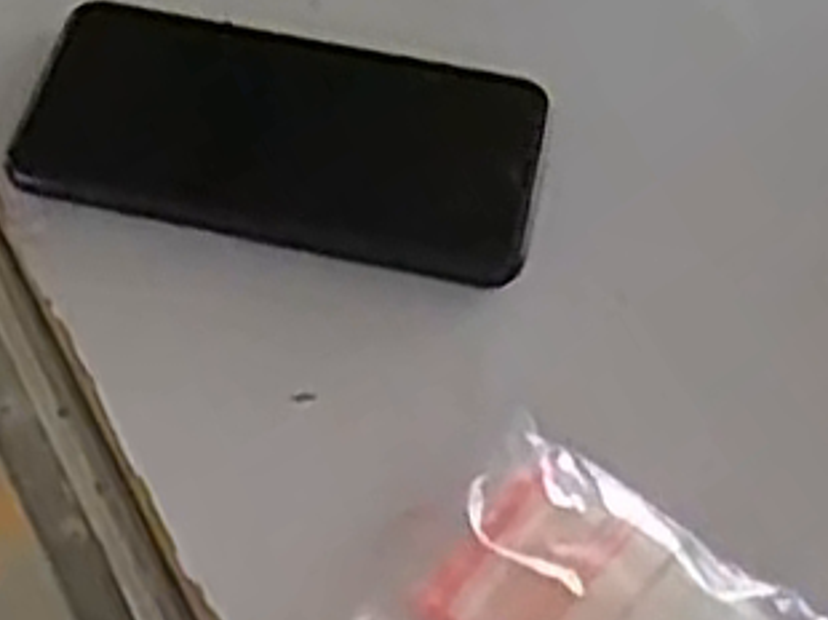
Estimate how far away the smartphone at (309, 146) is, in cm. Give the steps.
Opposite edges: (32, 94), (536, 194)
Actual size across the line of sight ≈ 15.8 cm
Apparent size = √((536 - 32)² + (194 - 94)²) = 514 px
Focal length ≈ 1640 px
Depth = focal length × actual size / apparent size = 1640 × 15.8 / 514 = 50.4 cm
